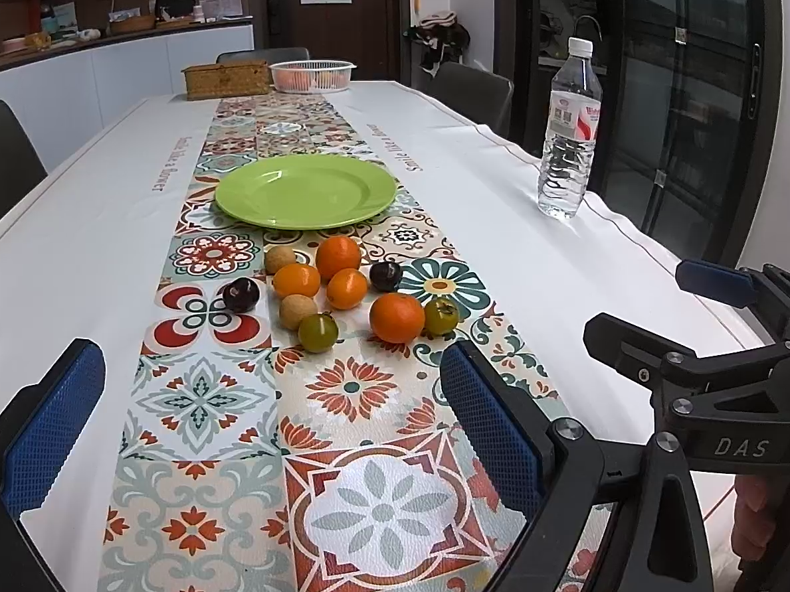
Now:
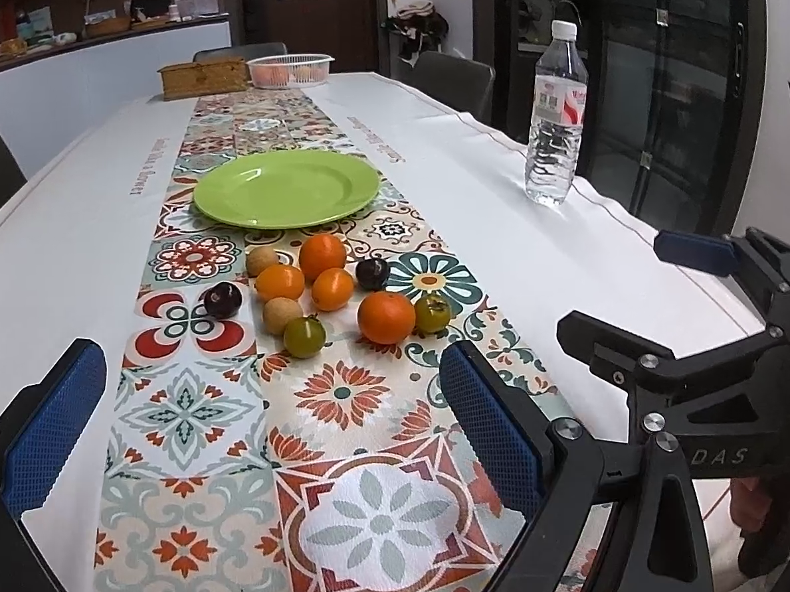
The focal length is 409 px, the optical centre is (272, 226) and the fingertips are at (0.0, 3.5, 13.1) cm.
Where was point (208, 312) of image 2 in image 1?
[227, 305]
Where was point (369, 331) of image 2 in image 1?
[379, 330]
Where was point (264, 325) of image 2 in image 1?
[280, 320]
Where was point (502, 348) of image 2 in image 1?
[507, 352]
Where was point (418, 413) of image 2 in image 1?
[423, 409]
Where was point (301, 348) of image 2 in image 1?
[314, 343]
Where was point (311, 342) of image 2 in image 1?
[325, 338]
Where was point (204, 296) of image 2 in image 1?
[222, 290]
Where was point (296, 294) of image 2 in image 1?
[312, 292]
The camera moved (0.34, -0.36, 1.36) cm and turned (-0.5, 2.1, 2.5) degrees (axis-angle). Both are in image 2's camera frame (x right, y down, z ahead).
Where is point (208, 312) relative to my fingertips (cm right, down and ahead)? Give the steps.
Match in image 1: (227, 305)
Lens distortion: small
Without the rotation = (227, 305) rotated by (0.5, -2.1, -2.5) degrees = (215, 304)
Parallax in y = 304 − 312 = -8 px, too small to triangulate
Depth ≈ 30.2 cm
Right of the camera ≈ -4.8 cm
Down from the camera ≈ 6.5 cm
Offset = (right, down, depth) − fingertips = (-4.8, 6.5, 30.2) − (0.0, 3.5, 13.1) = (-4.8, 3.0, 17.1) cm
Between the fingers? no
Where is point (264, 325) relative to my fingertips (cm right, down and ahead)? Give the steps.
Match in image 1: (280, 320)
Lens distortion: small
Without the rotation = (280, 320) rotated by (0.5, -2.1, -2.5) degrees = (269, 316)
Parallax in y = 316 − 325 = -9 px, too small to triangulate
Depth ≈ 30.0 cm
Right of the camera = (x − centre x) × depth / focal length = (264 − 272) × 30.0 / 409 = -0.6 cm
Down from the camera = (y − centre y) × depth / focal length = (325 − 226) × 30.0 / 409 = 7.3 cm
Offset = (right, down, depth) − fingertips = (-0.6, 7.3, 30.0) − (0.0, 3.5, 13.1) = (-0.6, 3.8, 16.9) cm
Between the fingers? no
